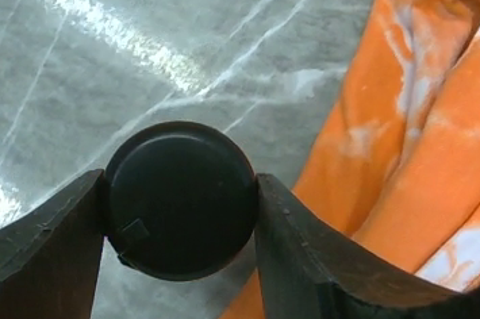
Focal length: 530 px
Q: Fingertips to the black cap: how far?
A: 0.7 inches
